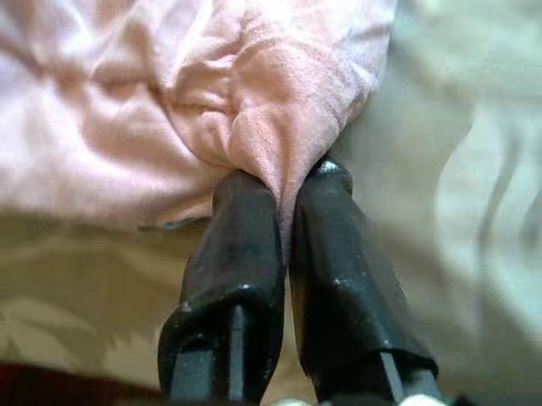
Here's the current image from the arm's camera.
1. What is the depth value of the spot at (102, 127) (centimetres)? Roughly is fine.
Approximately 11cm
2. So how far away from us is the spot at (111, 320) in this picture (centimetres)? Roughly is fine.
Approximately 15cm
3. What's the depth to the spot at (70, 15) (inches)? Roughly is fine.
Approximately 4in
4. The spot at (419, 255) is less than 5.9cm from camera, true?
No
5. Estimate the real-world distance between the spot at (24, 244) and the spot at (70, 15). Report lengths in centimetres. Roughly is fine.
Approximately 8cm
